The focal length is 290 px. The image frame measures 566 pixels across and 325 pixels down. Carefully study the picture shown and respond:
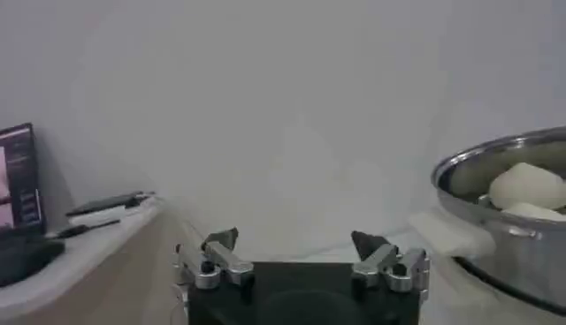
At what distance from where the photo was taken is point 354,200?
64.9 cm

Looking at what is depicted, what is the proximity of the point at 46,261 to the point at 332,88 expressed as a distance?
1.915 feet

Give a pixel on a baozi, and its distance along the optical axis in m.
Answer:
(525, 186), 0.341 m

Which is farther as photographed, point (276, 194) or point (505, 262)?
point (276, 194)

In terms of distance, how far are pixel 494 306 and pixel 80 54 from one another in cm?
81.4

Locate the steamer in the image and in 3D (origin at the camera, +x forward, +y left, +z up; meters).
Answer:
[495,230], at (0.236, -0.175, -0.055)

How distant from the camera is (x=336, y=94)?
1.968 ft

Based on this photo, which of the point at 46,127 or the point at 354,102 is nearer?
the point at 354,102

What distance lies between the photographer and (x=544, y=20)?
1.781 ft

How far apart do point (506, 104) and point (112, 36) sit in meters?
0.825

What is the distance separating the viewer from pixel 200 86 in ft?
2.034

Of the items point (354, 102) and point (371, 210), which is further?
point (371, 210)

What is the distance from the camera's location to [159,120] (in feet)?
2.116

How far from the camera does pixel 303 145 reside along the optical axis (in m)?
0.629

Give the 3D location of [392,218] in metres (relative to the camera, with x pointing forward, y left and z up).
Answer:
(0.652, -0.249, -0.125)

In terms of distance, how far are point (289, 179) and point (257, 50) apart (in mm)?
280

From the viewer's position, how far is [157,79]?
625mm

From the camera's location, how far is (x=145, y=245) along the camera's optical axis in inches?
28.26

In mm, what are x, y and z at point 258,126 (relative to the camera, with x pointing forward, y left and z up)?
(628, 48, 78)
